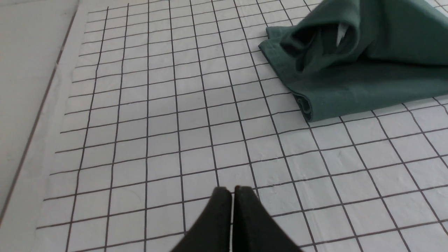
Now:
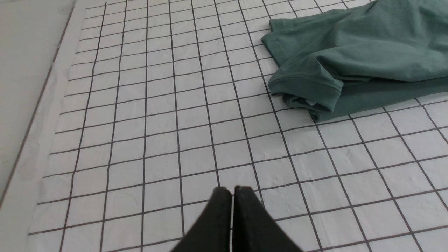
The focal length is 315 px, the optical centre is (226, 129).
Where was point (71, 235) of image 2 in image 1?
[77, 229]
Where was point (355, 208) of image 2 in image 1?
[345, 206]
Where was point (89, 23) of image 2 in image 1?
[92, 27]
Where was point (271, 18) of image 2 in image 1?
[267, 25]
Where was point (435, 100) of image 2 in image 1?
[421, 105]
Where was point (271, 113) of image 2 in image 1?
[267, 117]
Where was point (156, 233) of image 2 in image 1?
[159, 227]
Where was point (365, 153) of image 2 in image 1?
[356, 155]
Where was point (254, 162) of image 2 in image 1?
[251, 162]
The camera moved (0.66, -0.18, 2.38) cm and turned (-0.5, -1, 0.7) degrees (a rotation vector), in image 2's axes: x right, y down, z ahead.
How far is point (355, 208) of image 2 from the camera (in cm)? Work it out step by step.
Match in image 1: (345, 206)
Lens distortion: small
Corrected for the turn = (345, 206) rotated by (0.5, 1, -0.7) degrees = (352, 202)
Shift in y = 202 - 208 = -6 px, too small to triangulate
Estimated depth ~ 35.1 cm
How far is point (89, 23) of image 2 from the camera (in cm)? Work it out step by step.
Match in image 1: (92, 27)
Lens distortion: small
Corrected for the turn = (92, 27) rotated by (0.5, 1, -0.7) degrees = (97, 26)
Shift in x = 97 - 89 = 8 px, too small to triangulate
Estimated depth ~ 66.4 cm
